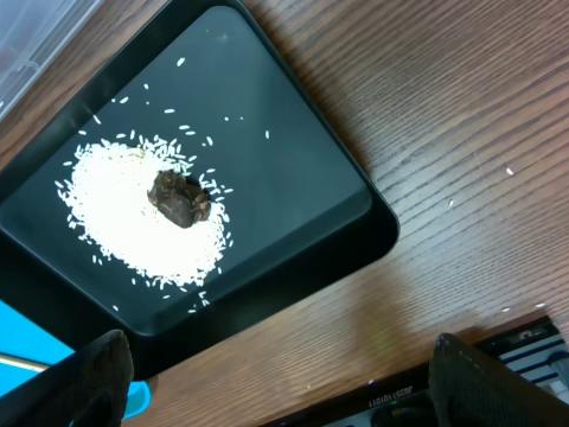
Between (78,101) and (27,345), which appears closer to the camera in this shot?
(78,101)

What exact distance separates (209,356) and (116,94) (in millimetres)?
253

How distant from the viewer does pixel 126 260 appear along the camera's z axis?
0.308 meters

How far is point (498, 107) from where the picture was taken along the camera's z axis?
0.237 m

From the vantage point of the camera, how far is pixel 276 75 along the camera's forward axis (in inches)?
9.04

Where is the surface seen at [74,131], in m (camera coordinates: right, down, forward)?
(-0.140, -0.055, 0.252)

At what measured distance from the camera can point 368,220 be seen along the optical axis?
275mm

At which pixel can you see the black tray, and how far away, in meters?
(282, 154), 0.257 meters

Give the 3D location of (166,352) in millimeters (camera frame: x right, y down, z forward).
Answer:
(-103, 121, 333)

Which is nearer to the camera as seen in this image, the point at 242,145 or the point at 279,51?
the point at 279,51

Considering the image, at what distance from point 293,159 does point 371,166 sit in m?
0.053

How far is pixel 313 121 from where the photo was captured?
0.244m

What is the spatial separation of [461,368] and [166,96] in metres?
0.220

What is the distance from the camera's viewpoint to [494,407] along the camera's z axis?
0.068 metres

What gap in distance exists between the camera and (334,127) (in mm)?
248

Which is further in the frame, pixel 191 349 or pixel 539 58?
pixel 191 349

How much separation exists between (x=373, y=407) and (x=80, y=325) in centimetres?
25.9

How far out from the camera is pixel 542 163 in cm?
25.5
